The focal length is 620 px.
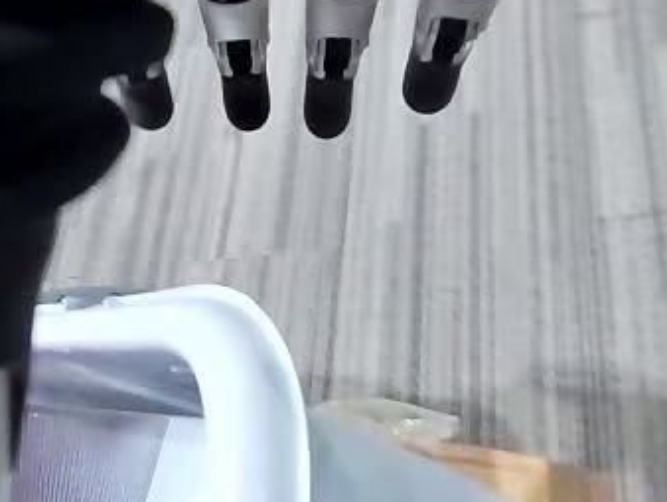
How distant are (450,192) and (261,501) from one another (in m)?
0.628

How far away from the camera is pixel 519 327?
2.210ft

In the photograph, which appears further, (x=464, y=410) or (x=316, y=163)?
(x=316, y=163)

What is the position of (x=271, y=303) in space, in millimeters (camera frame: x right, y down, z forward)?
(-85, 71, 841)

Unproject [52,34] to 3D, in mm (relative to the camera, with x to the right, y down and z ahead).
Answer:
(-26, -20, 53)

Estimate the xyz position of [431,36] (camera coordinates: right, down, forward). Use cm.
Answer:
(2.4, -5.4, 15.6)

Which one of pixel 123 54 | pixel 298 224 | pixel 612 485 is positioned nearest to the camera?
pixel 123 54

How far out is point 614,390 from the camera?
619 millimetres

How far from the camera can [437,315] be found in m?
0.719

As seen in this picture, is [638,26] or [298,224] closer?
[638,26]

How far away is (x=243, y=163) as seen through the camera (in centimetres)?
94.3

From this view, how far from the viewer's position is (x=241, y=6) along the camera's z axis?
142 millimetres

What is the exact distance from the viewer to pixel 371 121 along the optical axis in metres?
0.843

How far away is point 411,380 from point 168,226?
483 mm

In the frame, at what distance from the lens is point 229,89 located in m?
0.175

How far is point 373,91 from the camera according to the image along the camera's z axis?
856mm

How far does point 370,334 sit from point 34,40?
714 mm

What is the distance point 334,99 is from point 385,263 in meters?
0.593

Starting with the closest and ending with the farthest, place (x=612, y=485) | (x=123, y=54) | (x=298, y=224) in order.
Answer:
(x=123, y=54) < (x=612, y=485) < (x=298, y=224)

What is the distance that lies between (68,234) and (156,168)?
0.789ft

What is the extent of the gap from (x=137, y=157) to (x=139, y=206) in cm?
10.7

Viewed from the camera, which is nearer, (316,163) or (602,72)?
(602,72)

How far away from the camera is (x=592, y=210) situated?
2.203ft
